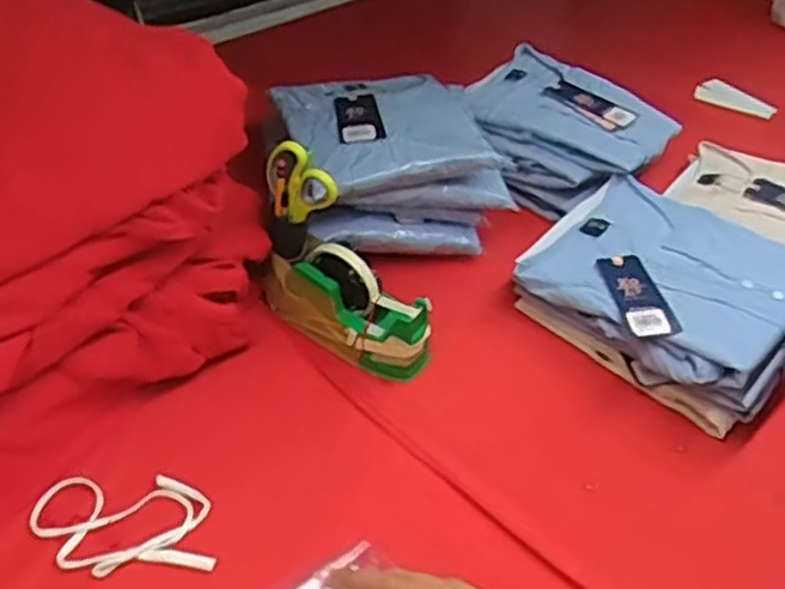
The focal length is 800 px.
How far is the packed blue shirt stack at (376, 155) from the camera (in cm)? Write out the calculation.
Edges: (267, 158), (504, 160)
Actual size ≈ 27.7 cm
Apparent size = √((504 − 267)² + (160 − 158)²) = 237 px
Depth = focal length × actual size ÷ apparent size = 800 × 27.7 ÷ 237 = 93.5 cm
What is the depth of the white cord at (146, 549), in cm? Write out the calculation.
Edges: (28, 519), (208, 515)
Actual size ≈ 14.3 cm
Apparent size = √((208 − 28)² + (519 − 515)²) = 180 px
Depth = focal length × actual size ÷ apparent size = 800 × 14.3 ÷ 180 = 63.6 cm
